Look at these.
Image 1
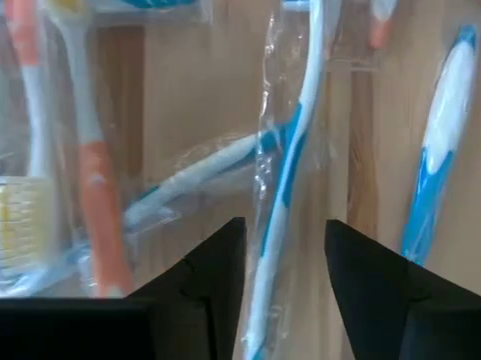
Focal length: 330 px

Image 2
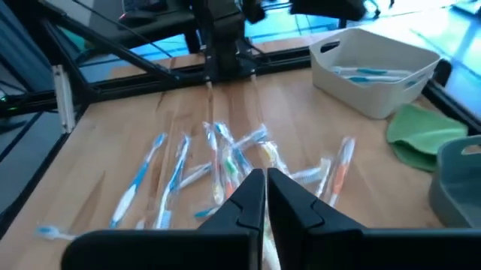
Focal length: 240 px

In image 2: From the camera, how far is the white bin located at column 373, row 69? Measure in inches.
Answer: 19.0 in.
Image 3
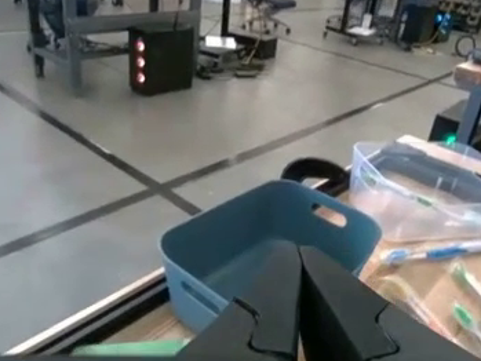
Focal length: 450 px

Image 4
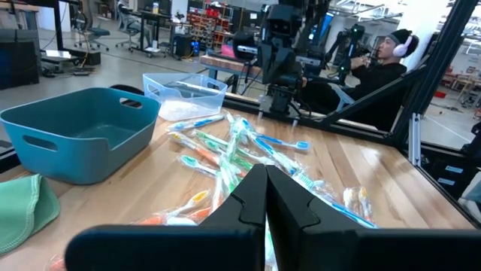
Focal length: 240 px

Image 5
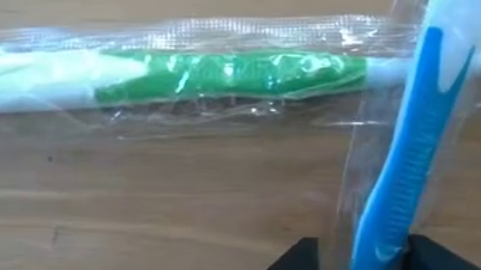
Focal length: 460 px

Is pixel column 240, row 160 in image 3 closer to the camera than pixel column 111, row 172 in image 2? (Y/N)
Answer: N.
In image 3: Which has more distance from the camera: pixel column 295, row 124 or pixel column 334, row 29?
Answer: Pixel column 334, row 29.
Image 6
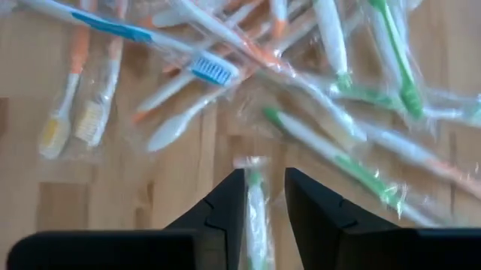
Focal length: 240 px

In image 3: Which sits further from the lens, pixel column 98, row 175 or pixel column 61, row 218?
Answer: Pixel column 98, row 175.
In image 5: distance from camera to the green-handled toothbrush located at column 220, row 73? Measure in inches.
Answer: 4.0 in.
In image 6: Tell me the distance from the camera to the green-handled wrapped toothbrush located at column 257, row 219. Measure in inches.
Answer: 6.8 in.
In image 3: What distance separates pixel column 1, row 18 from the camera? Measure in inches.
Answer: 204.8 in.
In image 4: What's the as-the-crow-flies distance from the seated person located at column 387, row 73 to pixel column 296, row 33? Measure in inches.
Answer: 62.2 in.
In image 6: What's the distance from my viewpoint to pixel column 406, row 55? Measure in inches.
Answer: 6.4 in.
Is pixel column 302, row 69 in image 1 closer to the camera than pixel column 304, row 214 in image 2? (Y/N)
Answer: N.
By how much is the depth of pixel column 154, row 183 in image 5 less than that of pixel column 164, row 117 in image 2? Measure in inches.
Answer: 15.9 in.
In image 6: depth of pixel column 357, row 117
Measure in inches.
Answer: 7.0 in.
